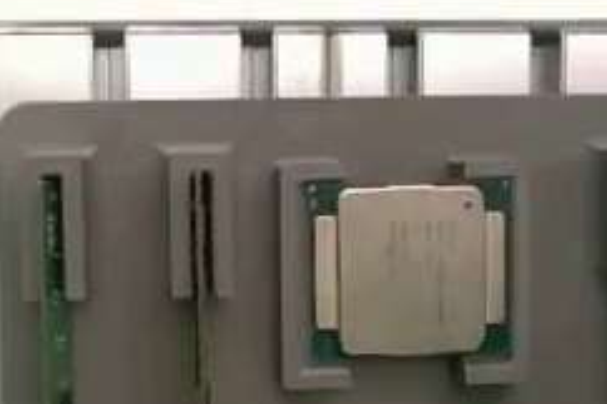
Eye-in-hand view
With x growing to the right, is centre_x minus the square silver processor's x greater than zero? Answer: no
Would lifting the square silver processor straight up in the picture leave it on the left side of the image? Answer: no
